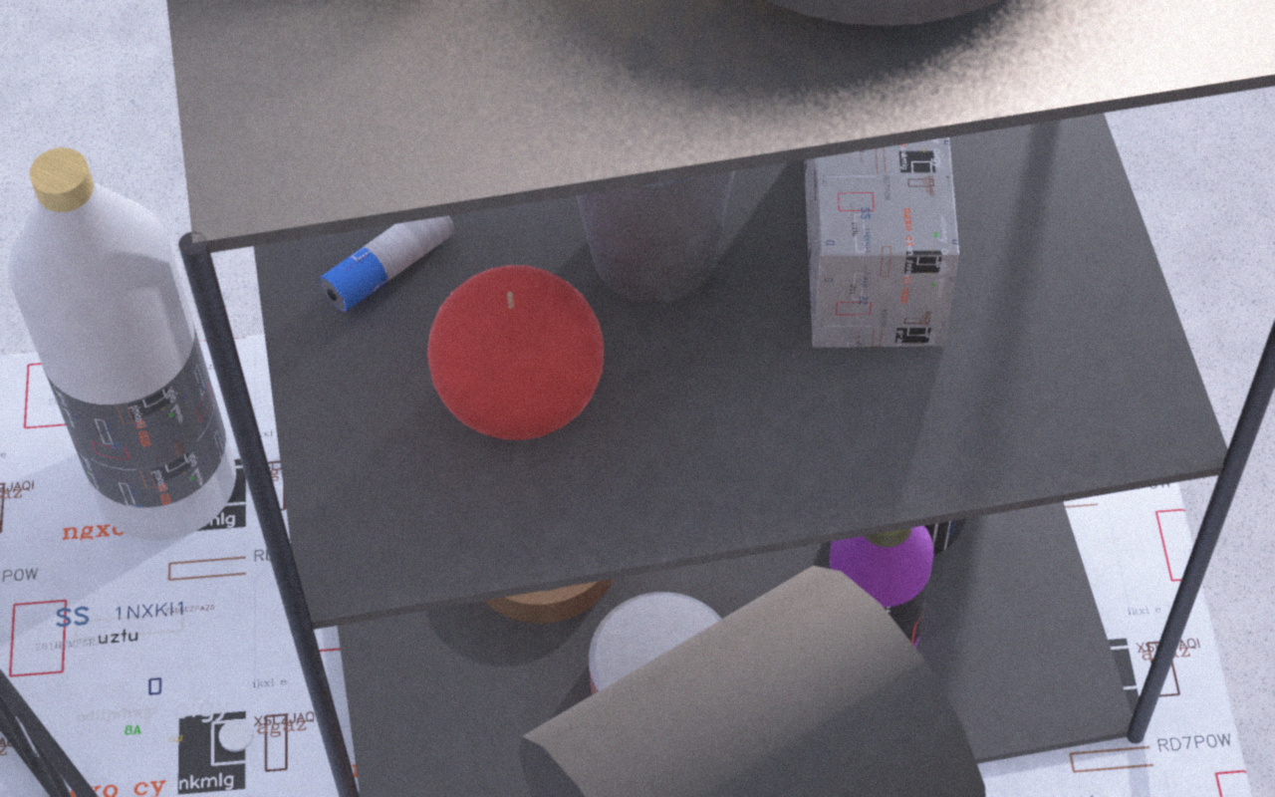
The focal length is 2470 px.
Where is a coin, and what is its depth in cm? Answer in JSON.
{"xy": [236, 735], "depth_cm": 143.7}
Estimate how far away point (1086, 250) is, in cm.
124.3
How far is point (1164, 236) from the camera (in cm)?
251.4
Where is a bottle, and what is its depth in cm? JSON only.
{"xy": [121, 353], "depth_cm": 134.1}
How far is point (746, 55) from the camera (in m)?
0.929
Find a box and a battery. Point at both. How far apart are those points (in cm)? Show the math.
Box: at (882, 246), depth: about 115.0 cm
Battery: at (383, 259), depth: about 122.3 cm
Gap in the image plane: about 24.0 cm
Depth gap = 122.3 - 115.0 = 7.3 cm
Distance = sqrt(gap in the image plane^2 + depth gap^2) = sqrt(24.0^2 + 7.3^2) = 25.1 cm
